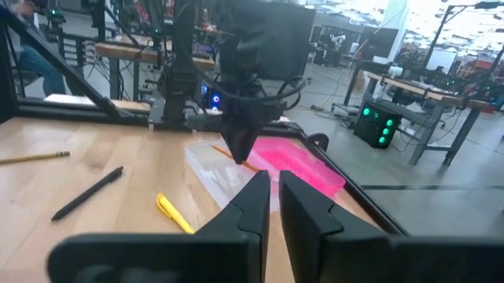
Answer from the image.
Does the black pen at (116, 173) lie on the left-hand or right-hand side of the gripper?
Left
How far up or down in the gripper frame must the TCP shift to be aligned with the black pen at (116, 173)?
Down: 15.3 cm
